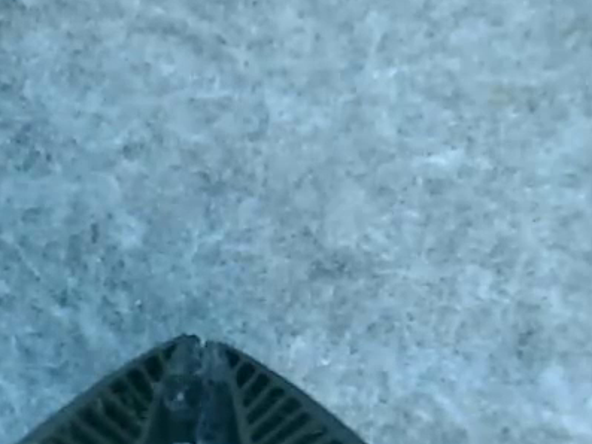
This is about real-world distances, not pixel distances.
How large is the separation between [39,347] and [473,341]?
0.286 ft

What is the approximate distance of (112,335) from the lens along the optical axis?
13.4cm

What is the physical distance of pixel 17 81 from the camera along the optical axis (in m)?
0.143

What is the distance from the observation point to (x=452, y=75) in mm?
145

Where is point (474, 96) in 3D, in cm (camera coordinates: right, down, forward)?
(3.7, -2.6, 14.5)

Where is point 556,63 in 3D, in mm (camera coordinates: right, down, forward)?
(54, -33, 146)

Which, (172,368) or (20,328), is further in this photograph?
(20,328)

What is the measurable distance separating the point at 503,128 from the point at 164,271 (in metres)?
0.076

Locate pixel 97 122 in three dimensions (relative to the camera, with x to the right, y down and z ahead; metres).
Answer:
(-0.042, -0.021, 0.142)

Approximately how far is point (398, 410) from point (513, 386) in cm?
2.3

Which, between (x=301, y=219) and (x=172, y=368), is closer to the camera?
(x=172, y=368)

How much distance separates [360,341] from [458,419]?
0.024m

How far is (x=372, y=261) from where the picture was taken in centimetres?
13.8

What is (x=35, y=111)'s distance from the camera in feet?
0.465

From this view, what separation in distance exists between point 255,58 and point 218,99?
1.2 cm

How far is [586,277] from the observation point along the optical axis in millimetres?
139

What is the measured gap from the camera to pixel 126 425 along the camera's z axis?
10.1 centimetres

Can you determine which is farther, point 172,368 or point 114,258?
point 114,258

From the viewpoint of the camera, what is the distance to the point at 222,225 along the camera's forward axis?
138 millimetres

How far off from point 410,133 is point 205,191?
0.045 m

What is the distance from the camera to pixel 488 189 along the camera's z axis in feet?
0.464
